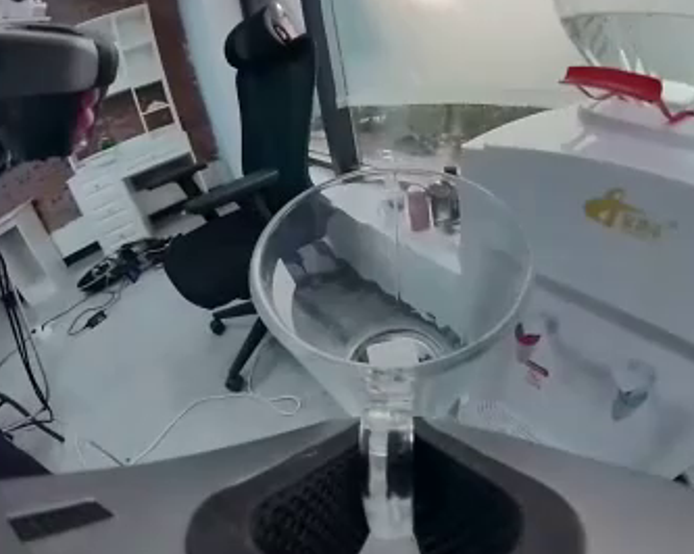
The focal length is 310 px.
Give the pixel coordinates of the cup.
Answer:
[390, 280]

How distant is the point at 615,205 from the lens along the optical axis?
0.507ft

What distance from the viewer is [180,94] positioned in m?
2.582

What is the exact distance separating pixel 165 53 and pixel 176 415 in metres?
2.996

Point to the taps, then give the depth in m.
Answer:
(628, 398), 0.192 m

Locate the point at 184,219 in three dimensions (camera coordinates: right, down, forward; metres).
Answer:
(-1.475, -0.497, 2.730)

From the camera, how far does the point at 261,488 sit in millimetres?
61

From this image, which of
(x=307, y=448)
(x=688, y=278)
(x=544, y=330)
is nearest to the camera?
(x=307, y=448)

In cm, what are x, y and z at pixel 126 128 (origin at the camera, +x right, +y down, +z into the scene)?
(-200.4, -126.8, 241.1)

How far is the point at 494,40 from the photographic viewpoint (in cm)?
70.6

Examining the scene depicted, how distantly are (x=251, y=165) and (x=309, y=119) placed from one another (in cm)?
37.4

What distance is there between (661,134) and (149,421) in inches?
59.44

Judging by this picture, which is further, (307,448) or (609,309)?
(609,309)

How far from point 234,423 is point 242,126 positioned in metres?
1.101

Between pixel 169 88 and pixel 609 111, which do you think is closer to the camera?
pixel 609 111

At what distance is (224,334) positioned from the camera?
1407 mm

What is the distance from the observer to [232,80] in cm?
200.7

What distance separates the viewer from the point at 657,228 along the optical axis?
5.33 inches

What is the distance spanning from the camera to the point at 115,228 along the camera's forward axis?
2411 millimetres
